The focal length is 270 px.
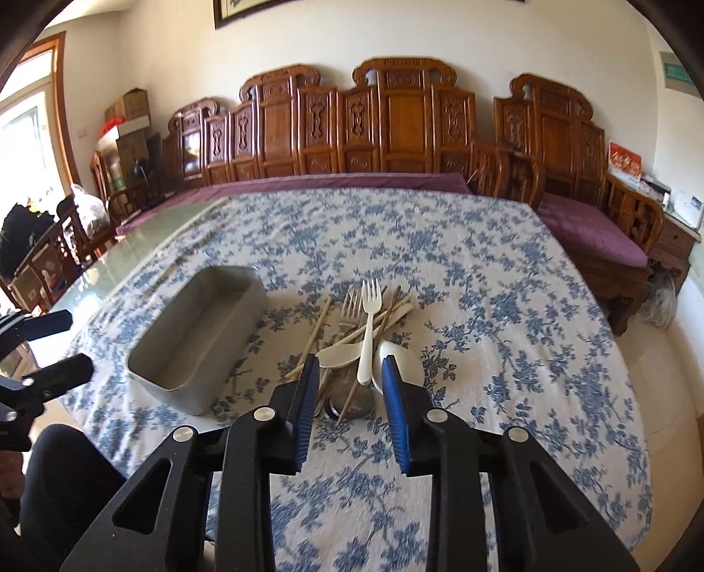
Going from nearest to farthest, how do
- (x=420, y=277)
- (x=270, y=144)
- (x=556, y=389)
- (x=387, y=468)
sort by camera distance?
(x=387, y=468) → (x=556, y=389) → (x=420, y=277) → (x=270, y=144)

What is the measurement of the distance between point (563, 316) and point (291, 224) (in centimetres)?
56.1

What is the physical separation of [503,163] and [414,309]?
0.633m

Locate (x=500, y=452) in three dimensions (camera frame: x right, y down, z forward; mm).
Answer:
(45, 47, 63)

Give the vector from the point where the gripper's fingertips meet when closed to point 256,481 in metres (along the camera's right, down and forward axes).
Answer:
(-0.024, 0.008, -0.077)

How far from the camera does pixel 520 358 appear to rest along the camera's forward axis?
27.0 cm

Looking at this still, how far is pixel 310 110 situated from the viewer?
1194 millimetres

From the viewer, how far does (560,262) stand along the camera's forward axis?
411mm

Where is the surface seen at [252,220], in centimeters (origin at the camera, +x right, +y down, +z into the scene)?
(-24.9, -19.4, 63.6)

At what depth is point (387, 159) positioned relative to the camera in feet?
4.032

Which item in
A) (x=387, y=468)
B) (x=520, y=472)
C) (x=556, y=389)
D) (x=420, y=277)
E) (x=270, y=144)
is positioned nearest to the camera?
(x=520, y=472)

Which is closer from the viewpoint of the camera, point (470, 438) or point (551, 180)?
point (470, 438)

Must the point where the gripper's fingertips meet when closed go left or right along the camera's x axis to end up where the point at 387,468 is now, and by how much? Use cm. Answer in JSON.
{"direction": "right", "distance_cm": 3.1}

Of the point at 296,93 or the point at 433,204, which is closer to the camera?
the point at 433,204

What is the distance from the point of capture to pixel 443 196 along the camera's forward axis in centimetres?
66.5

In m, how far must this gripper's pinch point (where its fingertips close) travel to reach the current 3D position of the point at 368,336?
0.167

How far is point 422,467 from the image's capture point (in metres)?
0.064

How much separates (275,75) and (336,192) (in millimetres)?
1095

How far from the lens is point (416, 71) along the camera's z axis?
0.959 metres

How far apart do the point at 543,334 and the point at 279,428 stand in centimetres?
35.3

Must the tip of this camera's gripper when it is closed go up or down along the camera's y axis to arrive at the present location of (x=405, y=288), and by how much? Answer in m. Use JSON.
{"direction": "up", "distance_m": 0.049}

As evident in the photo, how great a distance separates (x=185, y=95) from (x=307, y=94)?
1.005m

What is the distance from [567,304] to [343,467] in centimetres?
39.3

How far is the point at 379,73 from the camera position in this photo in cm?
101.1

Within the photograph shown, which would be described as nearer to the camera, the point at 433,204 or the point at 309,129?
the point at 433,204

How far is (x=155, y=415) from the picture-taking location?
241 millimetres

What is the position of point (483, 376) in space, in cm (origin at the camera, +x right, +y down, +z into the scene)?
(14.5, 8.7, 26.1)
